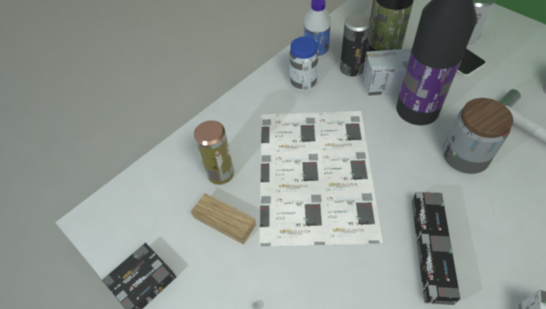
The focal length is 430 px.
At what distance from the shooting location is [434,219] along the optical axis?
70.7 cm

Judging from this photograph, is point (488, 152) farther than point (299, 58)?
No

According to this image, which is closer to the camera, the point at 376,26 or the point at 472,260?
the point at 472,260

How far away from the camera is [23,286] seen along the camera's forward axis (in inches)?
59.91

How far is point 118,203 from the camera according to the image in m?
0.797

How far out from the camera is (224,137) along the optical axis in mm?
713

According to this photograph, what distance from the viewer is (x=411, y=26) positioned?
3.425ft

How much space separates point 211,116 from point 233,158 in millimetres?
126

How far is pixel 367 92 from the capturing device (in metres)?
0.923

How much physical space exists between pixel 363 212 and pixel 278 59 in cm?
43.1

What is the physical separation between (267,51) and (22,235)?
53.86 inches

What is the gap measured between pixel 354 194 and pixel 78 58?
193.4 centimetres

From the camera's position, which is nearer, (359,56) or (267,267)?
(267,267)

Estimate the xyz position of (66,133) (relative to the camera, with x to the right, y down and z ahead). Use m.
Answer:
(-0.933, -0.097, 1.927)

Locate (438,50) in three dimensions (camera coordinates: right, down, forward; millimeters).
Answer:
(277, -173, 710)

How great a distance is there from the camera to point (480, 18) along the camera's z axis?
933mm

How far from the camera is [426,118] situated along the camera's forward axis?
2.781 feet
